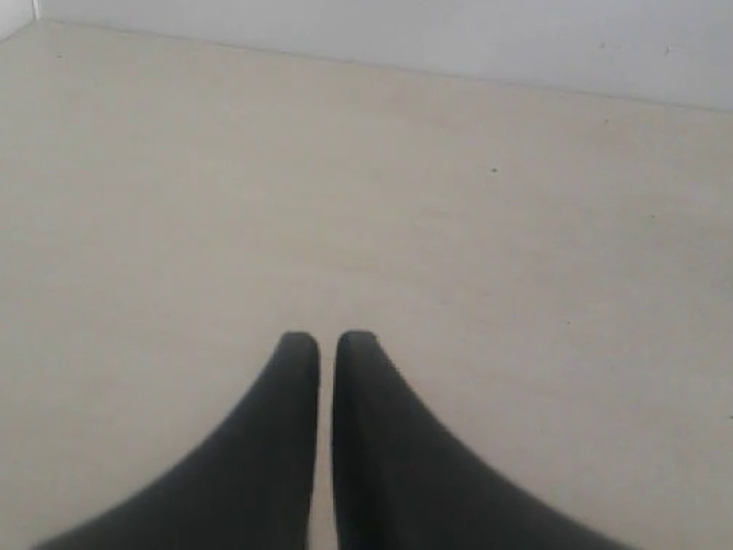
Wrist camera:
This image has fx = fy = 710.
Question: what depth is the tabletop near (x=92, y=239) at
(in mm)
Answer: 430 millimeters

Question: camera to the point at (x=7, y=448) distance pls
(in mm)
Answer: 312 millimeters

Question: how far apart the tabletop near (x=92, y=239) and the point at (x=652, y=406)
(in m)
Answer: 0.32 meters

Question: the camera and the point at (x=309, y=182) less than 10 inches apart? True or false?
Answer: false

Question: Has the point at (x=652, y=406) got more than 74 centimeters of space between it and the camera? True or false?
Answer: false

